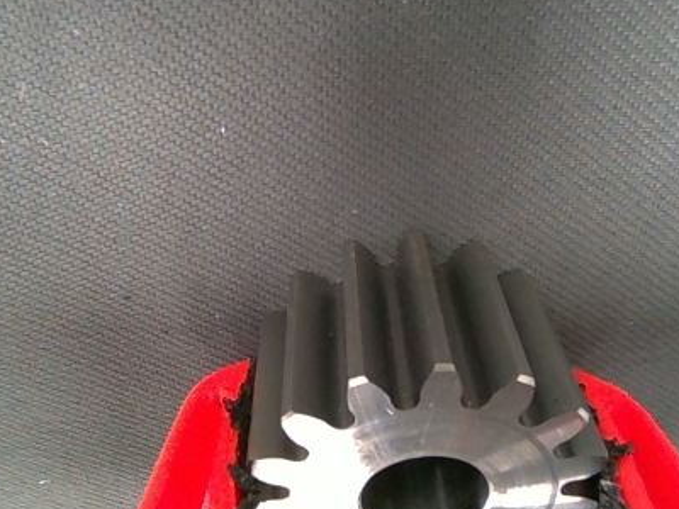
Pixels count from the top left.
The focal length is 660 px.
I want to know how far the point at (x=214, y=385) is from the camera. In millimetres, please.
87mm.
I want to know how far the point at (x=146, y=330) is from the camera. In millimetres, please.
93mm.
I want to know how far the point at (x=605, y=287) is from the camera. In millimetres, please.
92mm.
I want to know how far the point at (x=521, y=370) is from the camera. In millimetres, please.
69mm.
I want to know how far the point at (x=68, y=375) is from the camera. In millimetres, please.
98mm.
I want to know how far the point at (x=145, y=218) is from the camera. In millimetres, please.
83mm.
